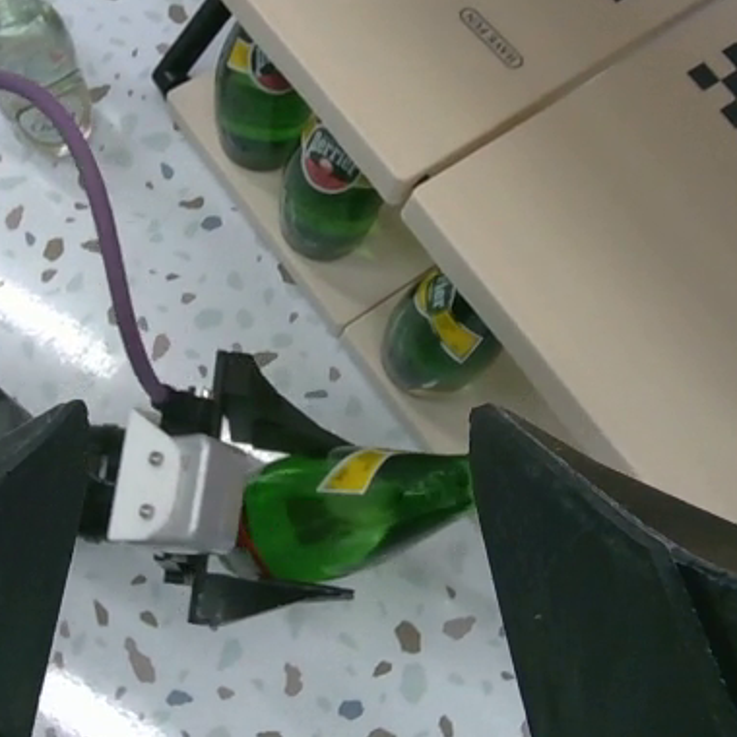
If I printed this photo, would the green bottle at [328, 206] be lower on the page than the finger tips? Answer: No
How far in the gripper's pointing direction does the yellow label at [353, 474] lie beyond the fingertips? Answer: 10.0 centimetres
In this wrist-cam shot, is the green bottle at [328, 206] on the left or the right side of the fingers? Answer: Right
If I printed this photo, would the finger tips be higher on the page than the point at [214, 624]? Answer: Yes
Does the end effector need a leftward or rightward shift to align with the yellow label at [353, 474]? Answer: Right
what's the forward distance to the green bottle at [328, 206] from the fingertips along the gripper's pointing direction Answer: 27.8 centimetres
